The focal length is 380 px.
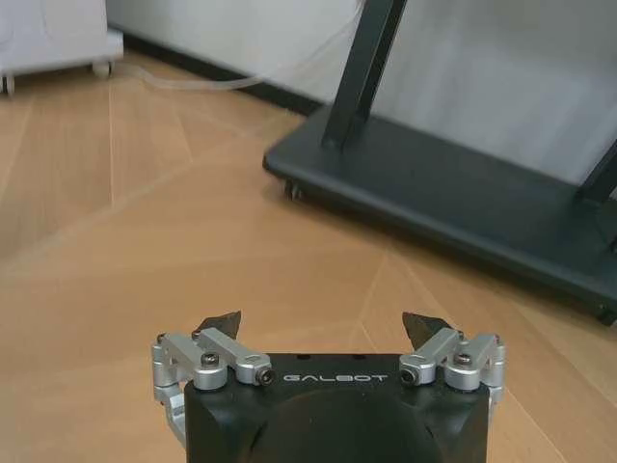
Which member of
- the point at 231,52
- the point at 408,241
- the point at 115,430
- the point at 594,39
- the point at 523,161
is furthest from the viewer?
the point at 231,52

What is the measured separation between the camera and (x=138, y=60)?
1110mm

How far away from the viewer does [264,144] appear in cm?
84.1

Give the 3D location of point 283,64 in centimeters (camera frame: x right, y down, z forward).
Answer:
(-5.3, -45.6, 100.7)

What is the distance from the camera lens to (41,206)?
528 mm

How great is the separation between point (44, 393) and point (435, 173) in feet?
2.18

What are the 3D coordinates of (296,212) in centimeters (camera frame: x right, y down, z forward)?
(-1.2, -3.8, 65.6)

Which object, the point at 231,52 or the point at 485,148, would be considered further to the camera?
the point at 231,52

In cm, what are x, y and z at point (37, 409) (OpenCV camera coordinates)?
(-23.3, 15.3, 32.9)

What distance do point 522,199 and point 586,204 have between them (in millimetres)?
176

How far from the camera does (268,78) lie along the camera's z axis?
1.04 metres

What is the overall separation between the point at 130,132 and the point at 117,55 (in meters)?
0.32

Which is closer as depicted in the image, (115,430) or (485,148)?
(115,430)

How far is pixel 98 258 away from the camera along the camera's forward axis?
1.568ft

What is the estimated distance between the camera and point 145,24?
1112 millimetres

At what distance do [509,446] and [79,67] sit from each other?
3.870 feet

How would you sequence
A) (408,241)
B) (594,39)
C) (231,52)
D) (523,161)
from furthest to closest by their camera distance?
(231,52)
(523,161)
(594,39)
(408,241)

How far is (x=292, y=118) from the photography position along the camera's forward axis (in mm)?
1014

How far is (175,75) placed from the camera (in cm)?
107.4

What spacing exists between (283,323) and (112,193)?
0.35 m

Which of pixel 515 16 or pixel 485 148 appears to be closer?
pixel 515 16

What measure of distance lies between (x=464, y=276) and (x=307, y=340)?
31.3 cm

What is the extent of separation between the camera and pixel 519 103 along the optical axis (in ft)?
2.77
